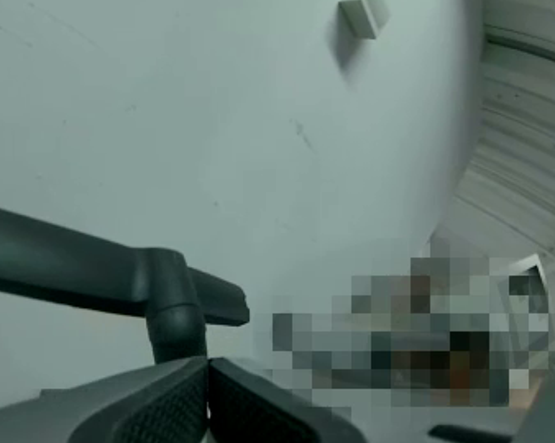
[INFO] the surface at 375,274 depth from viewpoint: 1.29 m
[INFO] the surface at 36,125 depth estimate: 0.17 m
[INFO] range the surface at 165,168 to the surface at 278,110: 0.20 m
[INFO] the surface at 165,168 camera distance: 0.29 m
